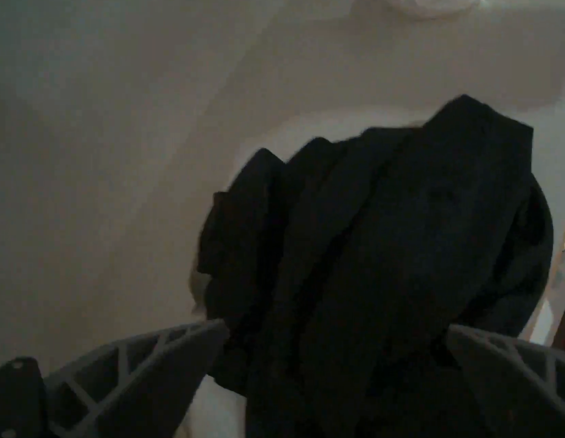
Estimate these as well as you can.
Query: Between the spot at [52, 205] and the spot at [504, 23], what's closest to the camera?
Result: spot at [504, 23]
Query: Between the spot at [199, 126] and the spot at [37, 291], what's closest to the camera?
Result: spot at [37, 291]
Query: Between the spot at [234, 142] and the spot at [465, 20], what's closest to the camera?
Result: spot at [465, 20]
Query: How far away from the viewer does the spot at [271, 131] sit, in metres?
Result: 0.430
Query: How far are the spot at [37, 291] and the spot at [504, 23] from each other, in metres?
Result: 0.652
